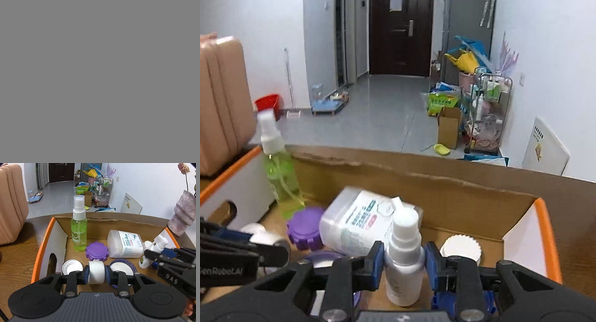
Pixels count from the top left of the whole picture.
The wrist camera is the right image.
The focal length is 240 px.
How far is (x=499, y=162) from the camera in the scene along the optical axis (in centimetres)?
125.2

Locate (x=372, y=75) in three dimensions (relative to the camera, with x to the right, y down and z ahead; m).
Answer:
(-0.509, -1.692, 4.406)

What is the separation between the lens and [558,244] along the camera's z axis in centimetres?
22.2

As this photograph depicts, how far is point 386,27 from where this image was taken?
390.2cm

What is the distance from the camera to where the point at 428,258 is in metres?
0.123

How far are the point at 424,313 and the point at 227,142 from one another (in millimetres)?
406

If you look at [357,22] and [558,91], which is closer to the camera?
[558,91]

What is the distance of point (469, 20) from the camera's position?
2206 millimetres

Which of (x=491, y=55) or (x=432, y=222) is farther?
(x=491, y=55)

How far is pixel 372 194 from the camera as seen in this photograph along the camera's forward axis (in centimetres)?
22.7

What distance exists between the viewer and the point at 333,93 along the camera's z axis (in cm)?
304.4

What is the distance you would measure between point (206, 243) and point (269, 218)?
0.179m

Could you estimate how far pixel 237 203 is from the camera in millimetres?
219

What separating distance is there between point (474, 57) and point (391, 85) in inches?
71.94

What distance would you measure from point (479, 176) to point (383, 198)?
7.02 inches

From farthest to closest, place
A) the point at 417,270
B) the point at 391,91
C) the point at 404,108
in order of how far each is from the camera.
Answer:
the point at 391,91, the point at 404,108, the point at 417,270

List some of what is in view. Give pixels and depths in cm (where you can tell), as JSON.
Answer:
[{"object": "cluttered wire rack", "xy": [491, 102]}, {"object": "grey tiled floor", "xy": [388, 115], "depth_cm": 259.0}, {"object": "dark door", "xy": [401, 24], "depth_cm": 383.7}]

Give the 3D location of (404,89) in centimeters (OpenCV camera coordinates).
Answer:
(8.7, -110.1, 350.9)
